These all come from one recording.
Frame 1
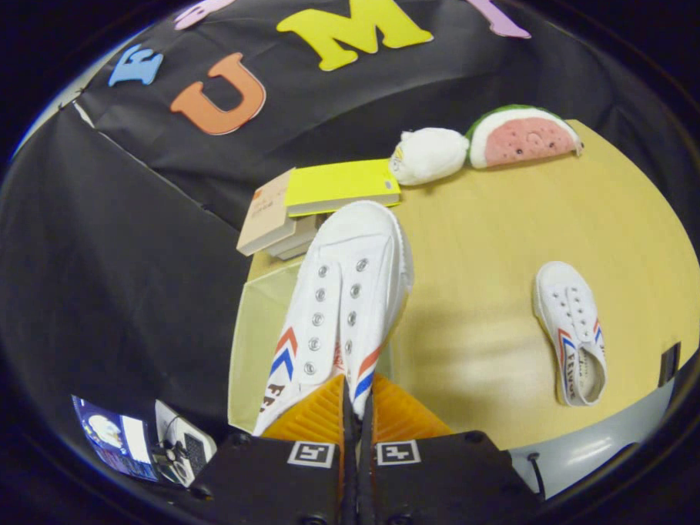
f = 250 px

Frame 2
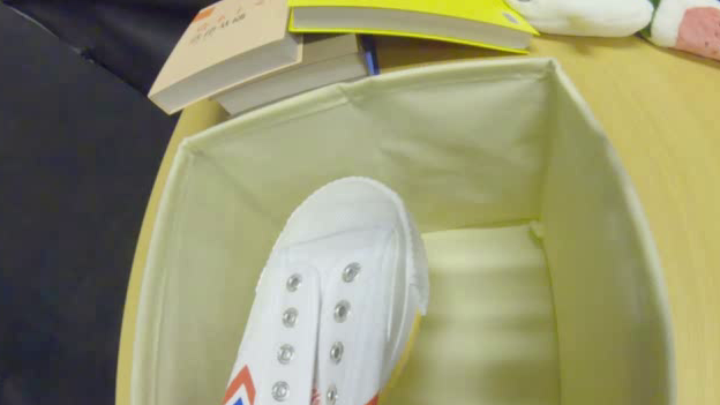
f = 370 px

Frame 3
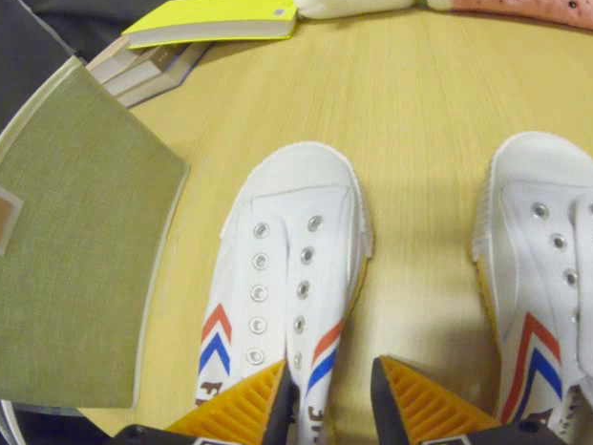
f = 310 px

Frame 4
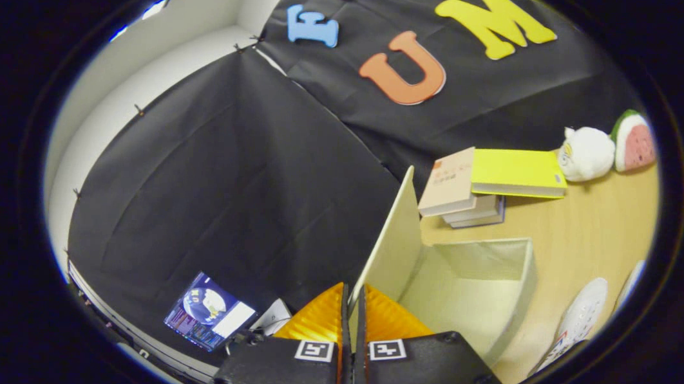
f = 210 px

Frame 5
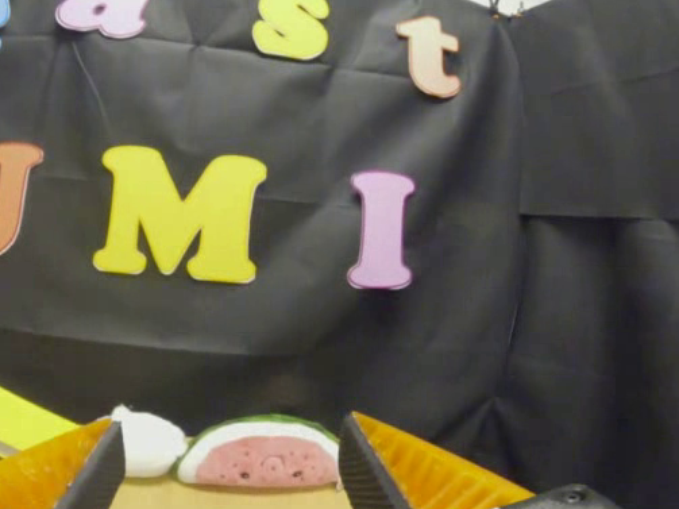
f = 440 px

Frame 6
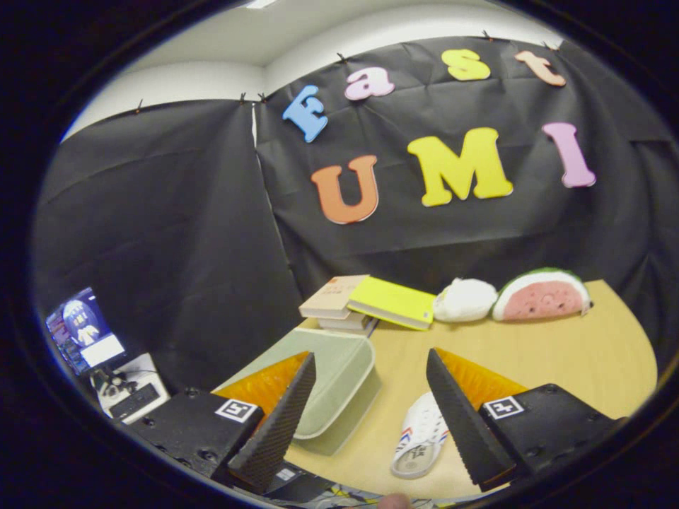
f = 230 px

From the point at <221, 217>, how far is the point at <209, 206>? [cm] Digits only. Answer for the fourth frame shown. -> 7.8
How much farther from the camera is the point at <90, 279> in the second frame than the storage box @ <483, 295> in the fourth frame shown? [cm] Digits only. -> 31.0
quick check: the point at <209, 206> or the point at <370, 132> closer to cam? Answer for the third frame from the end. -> point at <209, 206>
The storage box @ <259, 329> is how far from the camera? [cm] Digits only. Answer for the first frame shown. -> 36.7
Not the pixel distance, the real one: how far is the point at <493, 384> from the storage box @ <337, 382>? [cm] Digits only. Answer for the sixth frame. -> 26.6
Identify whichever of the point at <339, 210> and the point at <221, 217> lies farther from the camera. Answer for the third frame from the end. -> point at <339, 210>
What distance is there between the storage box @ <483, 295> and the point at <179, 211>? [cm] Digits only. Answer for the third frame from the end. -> 107.4
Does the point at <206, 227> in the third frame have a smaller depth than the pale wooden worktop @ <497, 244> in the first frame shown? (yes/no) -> yes
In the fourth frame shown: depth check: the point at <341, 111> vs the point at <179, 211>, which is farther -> point at <341, 111>
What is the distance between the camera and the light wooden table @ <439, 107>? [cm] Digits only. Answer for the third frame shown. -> 19.7
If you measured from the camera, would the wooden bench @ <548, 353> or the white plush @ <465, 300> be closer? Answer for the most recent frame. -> wooden bench
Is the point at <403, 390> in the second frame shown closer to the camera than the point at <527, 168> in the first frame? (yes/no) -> yes
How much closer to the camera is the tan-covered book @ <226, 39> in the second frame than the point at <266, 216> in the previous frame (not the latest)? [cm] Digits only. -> 59.3
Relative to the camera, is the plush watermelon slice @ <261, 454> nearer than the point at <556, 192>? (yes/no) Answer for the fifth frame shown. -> yes
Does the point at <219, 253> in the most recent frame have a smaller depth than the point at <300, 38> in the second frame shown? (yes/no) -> no
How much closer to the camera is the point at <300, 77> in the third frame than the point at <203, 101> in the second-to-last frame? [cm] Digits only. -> 57.7
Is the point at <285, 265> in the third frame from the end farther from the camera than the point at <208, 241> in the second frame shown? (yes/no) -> yes
